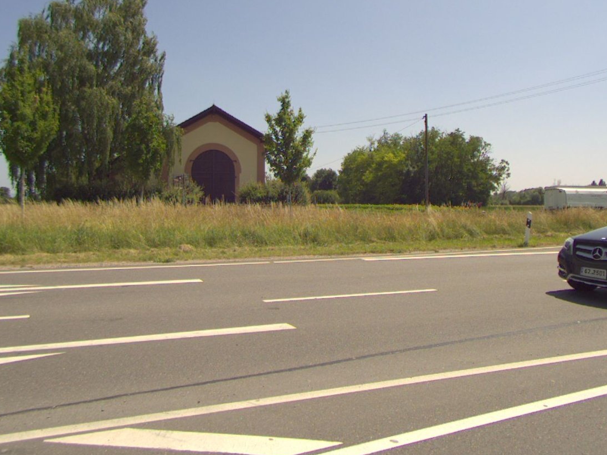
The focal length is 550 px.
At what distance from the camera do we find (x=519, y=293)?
8.40 m

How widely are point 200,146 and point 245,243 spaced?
1202 inches

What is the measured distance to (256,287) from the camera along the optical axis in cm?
848

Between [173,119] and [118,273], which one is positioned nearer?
[118,273]

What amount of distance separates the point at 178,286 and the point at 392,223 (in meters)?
11.8

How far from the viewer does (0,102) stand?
16246 millimetres

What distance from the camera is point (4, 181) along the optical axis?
35986 millimetres

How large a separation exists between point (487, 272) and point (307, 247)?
198 inches

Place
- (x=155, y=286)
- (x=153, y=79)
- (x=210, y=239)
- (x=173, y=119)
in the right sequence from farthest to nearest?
(x=153, y=79)
(x=173, y=119)
(x=210, y=239)
(x=155, y=286)

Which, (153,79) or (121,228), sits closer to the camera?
(121,228)

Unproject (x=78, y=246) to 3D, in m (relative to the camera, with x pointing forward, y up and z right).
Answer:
(13.72, -0.47, -5.76)

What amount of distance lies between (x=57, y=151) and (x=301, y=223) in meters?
23.5

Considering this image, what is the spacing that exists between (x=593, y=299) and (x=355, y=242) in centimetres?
856

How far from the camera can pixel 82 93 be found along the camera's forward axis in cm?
3294

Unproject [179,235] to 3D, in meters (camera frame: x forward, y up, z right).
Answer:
(15.16, -0.21, -3.50)

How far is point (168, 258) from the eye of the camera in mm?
11825

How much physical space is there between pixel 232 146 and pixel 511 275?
120 feet

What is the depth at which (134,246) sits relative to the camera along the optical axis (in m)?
13.6

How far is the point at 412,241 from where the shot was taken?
1600 centimetres

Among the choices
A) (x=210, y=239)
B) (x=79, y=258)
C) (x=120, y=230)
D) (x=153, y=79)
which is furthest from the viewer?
(x=153, y=79)

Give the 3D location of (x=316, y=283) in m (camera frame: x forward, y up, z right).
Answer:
(8.88, -0.86, 0.19)

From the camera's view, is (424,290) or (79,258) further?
(79,258)

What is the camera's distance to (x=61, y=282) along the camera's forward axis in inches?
330
